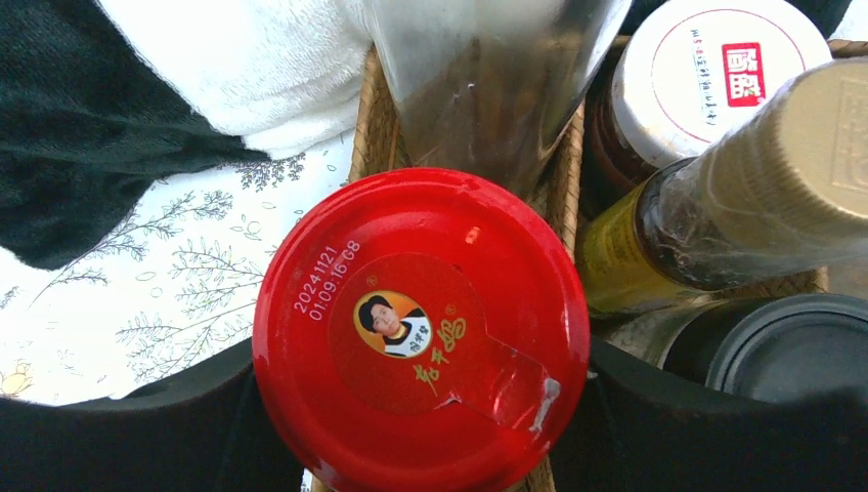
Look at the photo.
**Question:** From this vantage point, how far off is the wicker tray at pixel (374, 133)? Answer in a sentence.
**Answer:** It's 0.184 metres away.

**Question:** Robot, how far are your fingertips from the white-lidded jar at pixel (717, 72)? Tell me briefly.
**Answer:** Estimated at 0.114 metres.

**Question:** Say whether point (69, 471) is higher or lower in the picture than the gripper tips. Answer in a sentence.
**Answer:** In the picture, point (69, 471) appears lower than the gripper tips.

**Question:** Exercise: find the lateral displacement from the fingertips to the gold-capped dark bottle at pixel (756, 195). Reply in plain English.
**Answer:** 0.058 metres to the right to line up with the gold-capped dark bottle at pixel (756, 195).

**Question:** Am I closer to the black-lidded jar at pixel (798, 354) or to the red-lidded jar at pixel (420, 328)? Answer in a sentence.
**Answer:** The red-lidded jar sits closer.

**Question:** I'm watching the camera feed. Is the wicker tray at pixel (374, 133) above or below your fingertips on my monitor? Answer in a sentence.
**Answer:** The wicker tray at pixel (374, 133) appears above the fingertips in the image.

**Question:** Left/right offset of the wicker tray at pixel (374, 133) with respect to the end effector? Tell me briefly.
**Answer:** Around 0.024 metres to the left.

